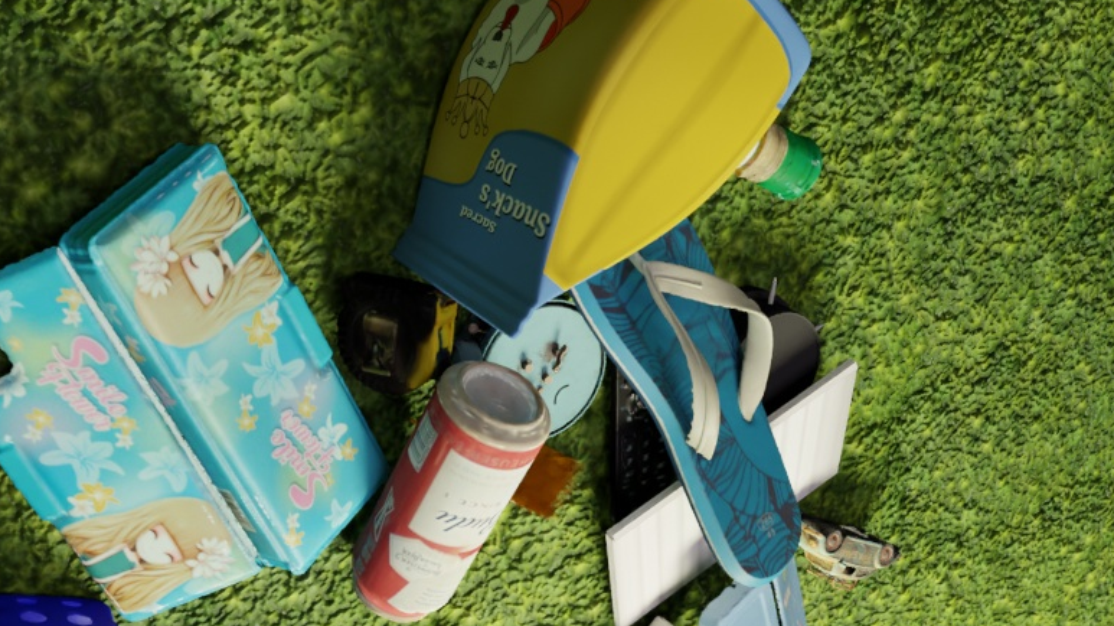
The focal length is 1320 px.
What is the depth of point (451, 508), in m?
0.729
